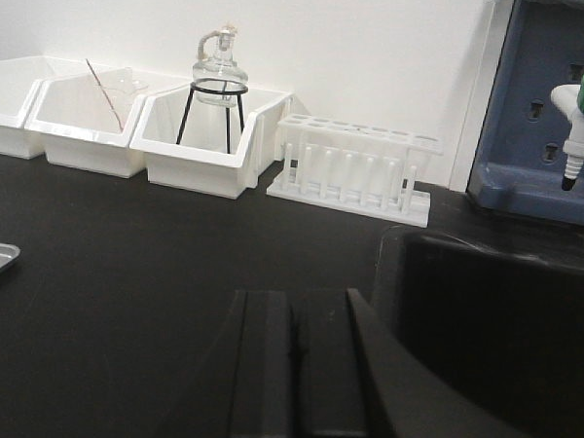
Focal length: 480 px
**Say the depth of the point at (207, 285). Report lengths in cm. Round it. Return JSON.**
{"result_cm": 45}

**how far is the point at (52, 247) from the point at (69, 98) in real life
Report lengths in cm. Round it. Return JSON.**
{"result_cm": 29}

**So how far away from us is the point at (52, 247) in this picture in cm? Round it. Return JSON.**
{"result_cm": 49}

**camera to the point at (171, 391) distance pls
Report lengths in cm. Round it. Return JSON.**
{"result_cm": 33}

